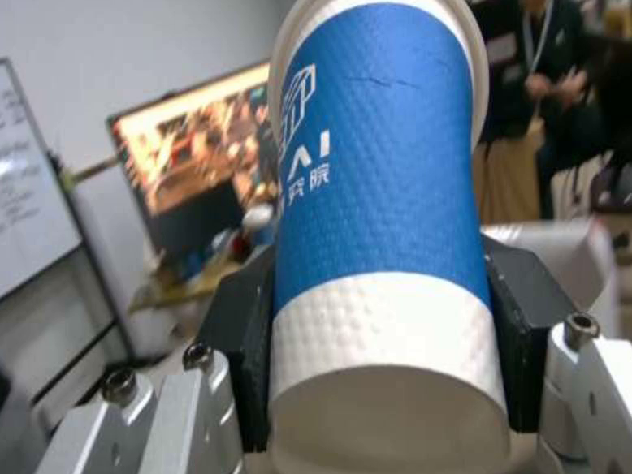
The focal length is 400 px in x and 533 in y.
Of the point at (227, 98) and the point at (326, 197), is the latter farther from the camera? (Y/N)
Answer: N.
What's the distance to the point at (218, 247) from the camera position in meters? Just the number.
Answer: 1.35
What's the camera's distance to the point at (132, 15) in meters? Just the number.
Answer: 3.26
